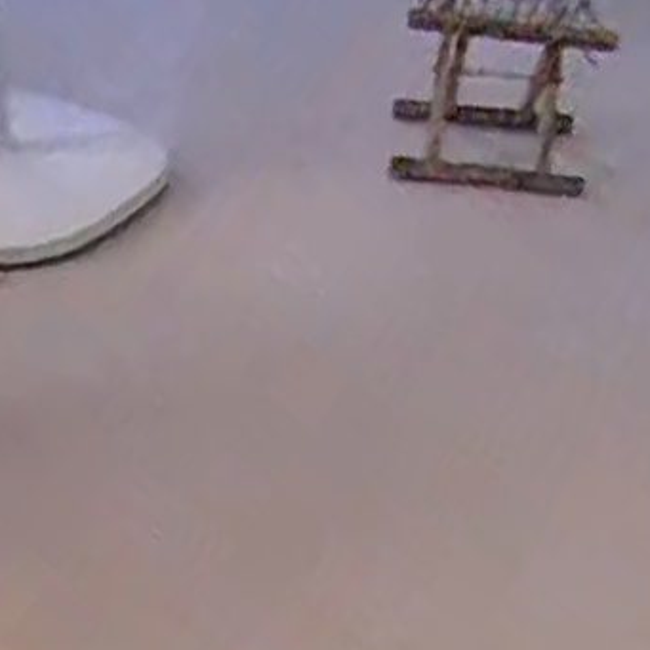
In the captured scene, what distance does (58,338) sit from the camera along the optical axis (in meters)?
1.92

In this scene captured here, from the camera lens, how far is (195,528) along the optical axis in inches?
81.21

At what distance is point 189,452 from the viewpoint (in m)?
2.06

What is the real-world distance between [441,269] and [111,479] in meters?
0.61

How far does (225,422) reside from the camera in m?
2.08

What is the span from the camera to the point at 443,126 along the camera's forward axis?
188.7 centimetres

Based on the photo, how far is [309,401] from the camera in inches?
80.88

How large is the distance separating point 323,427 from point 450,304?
29.9 centimetres

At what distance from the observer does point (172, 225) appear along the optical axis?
6.411 ft

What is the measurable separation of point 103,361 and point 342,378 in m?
0.38

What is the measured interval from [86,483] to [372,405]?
47.1 cm

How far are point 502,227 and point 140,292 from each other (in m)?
0.56

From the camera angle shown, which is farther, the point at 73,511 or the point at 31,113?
the point at 73,511

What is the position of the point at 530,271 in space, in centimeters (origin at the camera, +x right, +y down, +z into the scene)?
(31.4, -8.1, 194.5)

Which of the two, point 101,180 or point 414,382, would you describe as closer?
point 101,180

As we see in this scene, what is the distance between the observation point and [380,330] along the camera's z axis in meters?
2.02

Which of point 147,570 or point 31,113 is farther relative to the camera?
point 147,570

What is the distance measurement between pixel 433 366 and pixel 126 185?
1.874 feet

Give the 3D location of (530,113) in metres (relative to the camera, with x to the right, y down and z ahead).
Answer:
(0.300, -0.305, 1.874)

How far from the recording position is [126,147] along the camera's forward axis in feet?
5.92

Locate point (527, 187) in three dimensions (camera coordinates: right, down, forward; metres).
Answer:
(0.296, -0.199, 1.876)
